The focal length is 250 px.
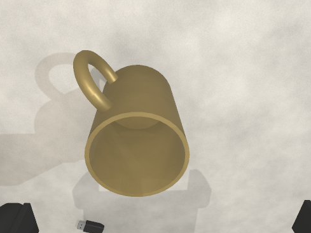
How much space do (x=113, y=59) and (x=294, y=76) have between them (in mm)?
175

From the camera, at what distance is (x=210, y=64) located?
9.71 inches

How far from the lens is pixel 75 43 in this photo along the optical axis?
0.230 m

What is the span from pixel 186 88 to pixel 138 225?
20.8cm

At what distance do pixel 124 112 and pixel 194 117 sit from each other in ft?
0.435

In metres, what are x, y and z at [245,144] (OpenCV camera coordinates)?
(0.102, 0.032, 0.291)

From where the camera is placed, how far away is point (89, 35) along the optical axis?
22.8 cm

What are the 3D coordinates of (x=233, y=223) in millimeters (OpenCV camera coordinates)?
(110, 152, 353)

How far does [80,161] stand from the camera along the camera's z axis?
11.37 inches

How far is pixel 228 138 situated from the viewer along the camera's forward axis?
0.939ft

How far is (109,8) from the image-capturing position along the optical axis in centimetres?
21.9

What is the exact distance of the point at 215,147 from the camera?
291 millimetres

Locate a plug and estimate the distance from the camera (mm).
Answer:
(91,227), 329 mm

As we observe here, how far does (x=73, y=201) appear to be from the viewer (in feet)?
1.040

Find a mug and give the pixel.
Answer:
[135,140]
